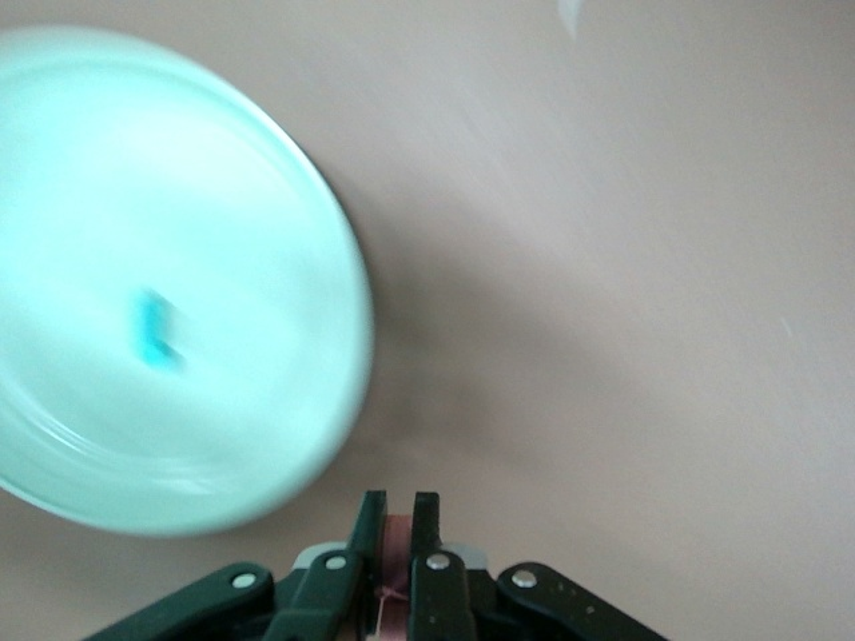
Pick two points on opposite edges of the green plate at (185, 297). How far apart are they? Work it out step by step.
Physical span ≈ 20.5 cm
Opposite edges: (185, 59), (185, 533)
Span in pixels = 533 − 59 = 474 px
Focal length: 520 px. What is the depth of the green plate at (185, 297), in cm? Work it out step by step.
Distance = focal length × physical span ÷ span in pixels = 520 × 20.5 ÷ 474 = 22.5 cm
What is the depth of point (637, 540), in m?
0.258
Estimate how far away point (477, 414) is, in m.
0.242
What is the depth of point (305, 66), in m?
0.206
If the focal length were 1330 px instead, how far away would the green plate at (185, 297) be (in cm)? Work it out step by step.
Distance = focal length × physical span ÷ span in pixels = 1330 × 20.5 ÷ 474 = 57.5 cm
